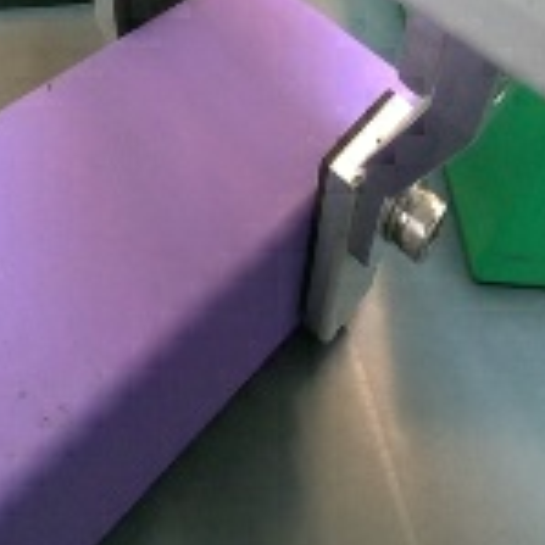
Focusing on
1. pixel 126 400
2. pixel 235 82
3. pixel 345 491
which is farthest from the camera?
pixel 235 82

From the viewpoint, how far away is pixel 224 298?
11.4 centimetres

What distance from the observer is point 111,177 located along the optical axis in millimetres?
122

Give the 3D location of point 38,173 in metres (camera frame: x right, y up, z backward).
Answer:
(-0.050, 0.016, -0.119)

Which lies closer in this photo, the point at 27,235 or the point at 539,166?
the point at 27,235

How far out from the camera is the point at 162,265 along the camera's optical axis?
0.366 feet

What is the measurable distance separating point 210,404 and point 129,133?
0.050 m

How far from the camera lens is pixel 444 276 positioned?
0.160m

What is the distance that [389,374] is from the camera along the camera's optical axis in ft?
0.460

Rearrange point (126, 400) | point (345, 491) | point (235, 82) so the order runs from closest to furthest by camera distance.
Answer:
1. point (126, 400)
2. point (345, 491)
3. point (235, 82)

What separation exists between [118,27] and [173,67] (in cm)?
2.2

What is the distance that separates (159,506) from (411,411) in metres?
0.061

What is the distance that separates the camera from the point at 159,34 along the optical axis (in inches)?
5.88

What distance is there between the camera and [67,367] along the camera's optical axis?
0.320 feet

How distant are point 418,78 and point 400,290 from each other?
0.159ft

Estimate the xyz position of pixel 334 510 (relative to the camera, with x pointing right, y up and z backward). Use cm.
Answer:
(1.3, -3.8, -12.1)

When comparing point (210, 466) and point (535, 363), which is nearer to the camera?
point (210, 466)

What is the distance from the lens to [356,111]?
0.473 feet

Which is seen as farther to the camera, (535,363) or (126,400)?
(535,363)

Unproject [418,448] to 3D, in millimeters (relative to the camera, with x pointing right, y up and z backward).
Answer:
(33, -30, -132)

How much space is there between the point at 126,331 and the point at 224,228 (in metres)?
0.027

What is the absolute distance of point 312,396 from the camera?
134 mm
